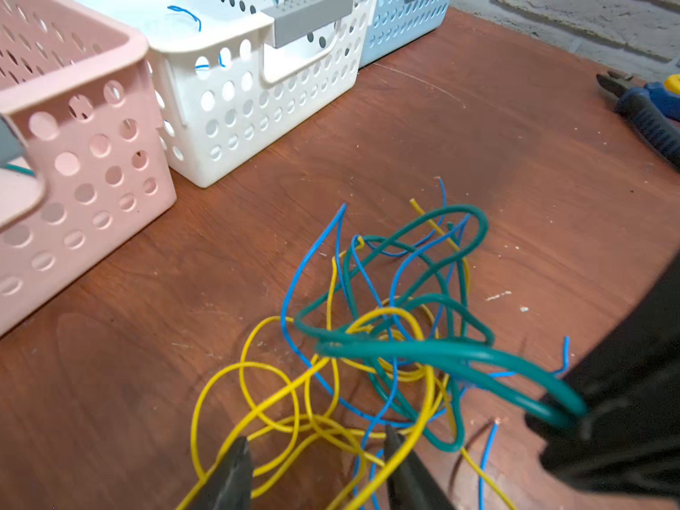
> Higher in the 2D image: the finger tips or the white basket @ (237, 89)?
the white basket @ (237, 89)
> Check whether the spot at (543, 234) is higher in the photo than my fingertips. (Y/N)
Y
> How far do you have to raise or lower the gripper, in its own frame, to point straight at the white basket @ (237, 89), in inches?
up by 3.9
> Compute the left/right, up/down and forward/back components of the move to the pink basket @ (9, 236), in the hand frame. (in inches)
left by 4.7, up by 1.9, forward by 1.8
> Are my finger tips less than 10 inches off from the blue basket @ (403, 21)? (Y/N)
N
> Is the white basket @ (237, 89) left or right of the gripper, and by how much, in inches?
left by 1.9
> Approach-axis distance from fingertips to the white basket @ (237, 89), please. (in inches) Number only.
5.2
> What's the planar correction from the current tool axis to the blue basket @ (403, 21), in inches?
right by 3.4, up by 6.6
